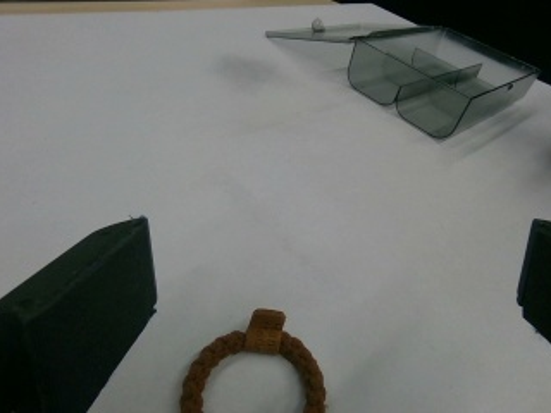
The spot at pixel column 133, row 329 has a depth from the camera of 81 mm.
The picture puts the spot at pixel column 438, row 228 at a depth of 234 mm.
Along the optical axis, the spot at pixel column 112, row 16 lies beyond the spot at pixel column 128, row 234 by 312 mm.
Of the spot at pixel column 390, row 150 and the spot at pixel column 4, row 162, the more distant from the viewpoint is the spot at pixel column 390, row 150.
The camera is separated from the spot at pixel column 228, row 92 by 318 mm.
